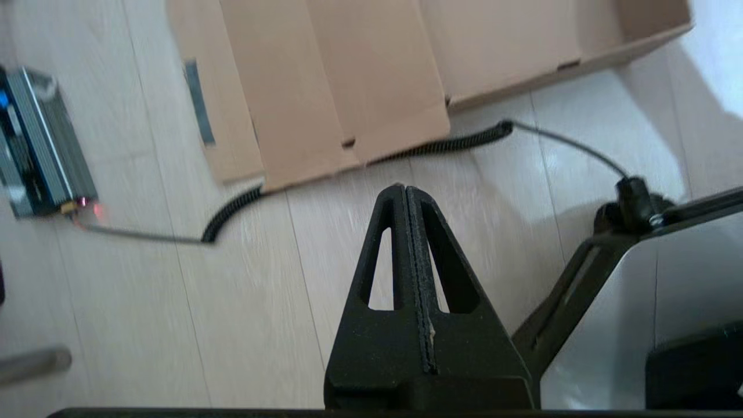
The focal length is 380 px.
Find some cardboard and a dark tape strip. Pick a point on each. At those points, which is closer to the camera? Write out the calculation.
Cardboard: pixel (331, 57), depth: about 57.1 cm
Dark tape strip: pixel (192, 71), depth: about 65.1 cm
Comparison: 57.1 < 65.1
Answer: cardboard
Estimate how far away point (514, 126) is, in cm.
60.9
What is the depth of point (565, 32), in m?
0.59
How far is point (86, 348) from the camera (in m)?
0.69
